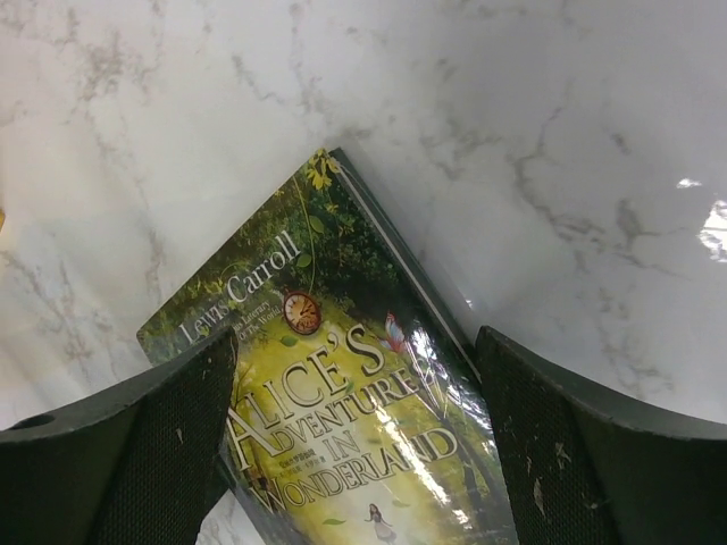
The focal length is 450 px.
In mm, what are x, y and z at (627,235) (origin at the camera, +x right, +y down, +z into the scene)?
(74, -11, 123)

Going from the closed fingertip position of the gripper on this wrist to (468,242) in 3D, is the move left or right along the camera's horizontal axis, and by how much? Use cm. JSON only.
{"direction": "right", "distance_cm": 3.7}

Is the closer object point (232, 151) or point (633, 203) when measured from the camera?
point (633, 203)

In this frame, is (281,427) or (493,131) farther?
(281,427)

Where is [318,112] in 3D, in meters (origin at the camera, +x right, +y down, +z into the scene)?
(-0.015, -0.058, 0.159)

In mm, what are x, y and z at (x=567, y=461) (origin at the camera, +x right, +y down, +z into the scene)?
(40, 36, 85)

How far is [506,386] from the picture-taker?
0.395ft

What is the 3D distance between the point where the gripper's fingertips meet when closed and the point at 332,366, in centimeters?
2.4

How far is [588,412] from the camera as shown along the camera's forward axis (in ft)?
0.256

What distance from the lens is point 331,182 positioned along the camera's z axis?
0.148m

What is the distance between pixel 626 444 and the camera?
6.6cm

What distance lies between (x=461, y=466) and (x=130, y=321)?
0.194 m

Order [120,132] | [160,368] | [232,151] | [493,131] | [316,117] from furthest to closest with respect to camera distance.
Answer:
[120,132], [232,151], [316,117], [493,131], [160,368]

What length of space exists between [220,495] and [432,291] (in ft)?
0.548

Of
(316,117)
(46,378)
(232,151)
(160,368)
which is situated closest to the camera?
(160,368)

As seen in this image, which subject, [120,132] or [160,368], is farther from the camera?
[120,132]

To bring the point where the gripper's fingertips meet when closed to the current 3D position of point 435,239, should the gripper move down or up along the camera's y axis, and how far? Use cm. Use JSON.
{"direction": "up", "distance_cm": 3.2}

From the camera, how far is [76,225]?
24.8 centimetres

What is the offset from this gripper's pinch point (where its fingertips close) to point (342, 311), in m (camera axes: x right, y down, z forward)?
(-0.005, -0.007, 0.010)

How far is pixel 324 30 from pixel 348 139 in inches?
1.45

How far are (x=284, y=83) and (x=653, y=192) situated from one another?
0.410 ft

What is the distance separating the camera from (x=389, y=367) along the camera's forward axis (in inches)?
6.12

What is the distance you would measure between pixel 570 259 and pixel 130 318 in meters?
0.226

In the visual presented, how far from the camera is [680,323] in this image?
0.123 metres

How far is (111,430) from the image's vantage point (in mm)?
74

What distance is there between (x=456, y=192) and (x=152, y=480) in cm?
11.3

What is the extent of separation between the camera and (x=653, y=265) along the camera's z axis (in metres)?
0.122
